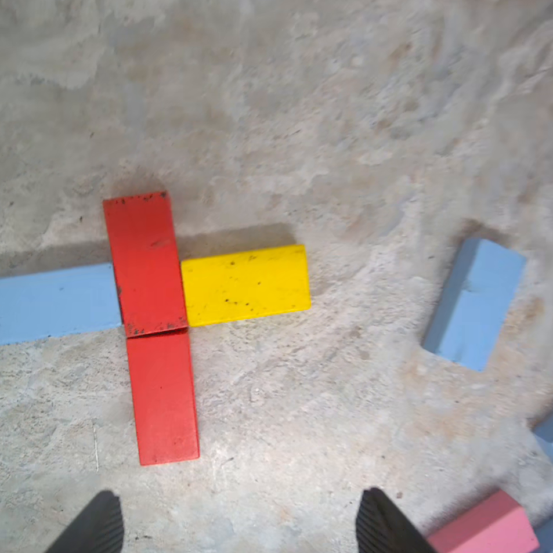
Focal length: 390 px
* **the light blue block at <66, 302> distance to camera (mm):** 175
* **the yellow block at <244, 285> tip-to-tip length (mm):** 58
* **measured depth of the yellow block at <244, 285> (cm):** 18
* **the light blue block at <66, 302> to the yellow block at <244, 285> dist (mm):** 80
